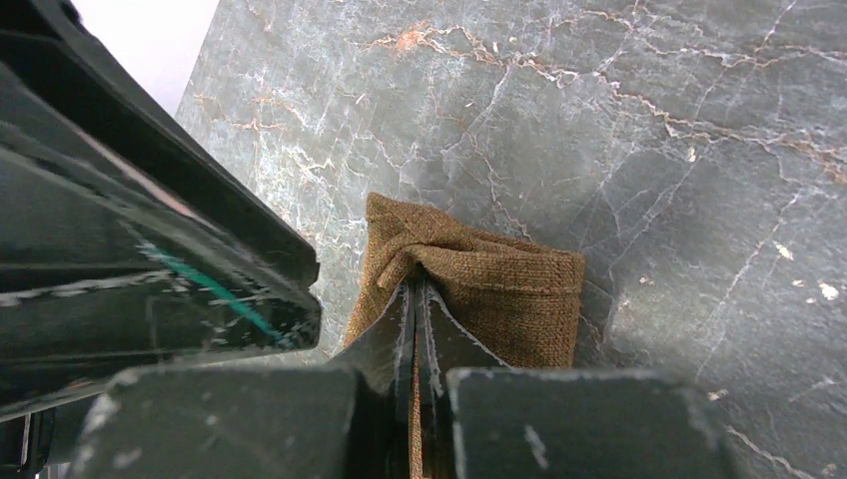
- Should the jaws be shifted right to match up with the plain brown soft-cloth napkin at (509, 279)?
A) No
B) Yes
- B) Yes
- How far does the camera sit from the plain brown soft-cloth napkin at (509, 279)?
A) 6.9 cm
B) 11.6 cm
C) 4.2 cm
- B) 11.6 cm
